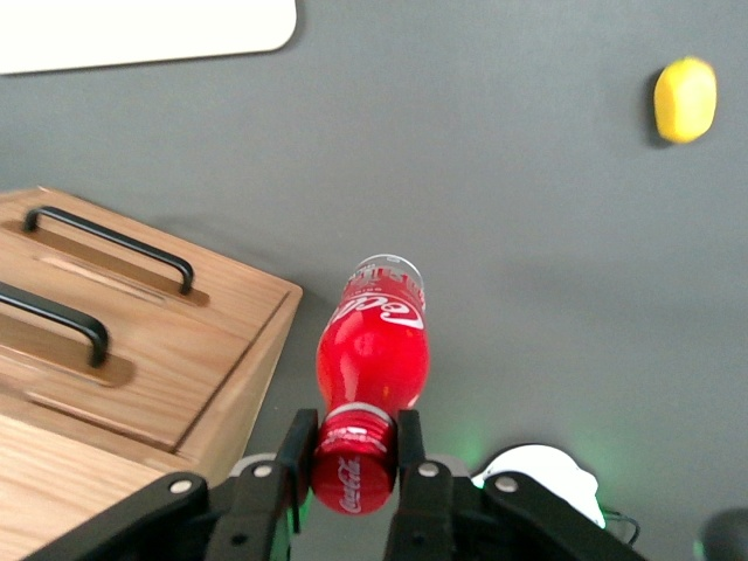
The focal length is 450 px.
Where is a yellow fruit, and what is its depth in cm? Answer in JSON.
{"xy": [686, 84], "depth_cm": 44.2}
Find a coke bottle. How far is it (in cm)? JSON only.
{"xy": [372, 351], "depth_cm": 18.3}
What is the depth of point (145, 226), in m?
0.557
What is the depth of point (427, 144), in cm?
51.2
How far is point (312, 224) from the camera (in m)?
0.551
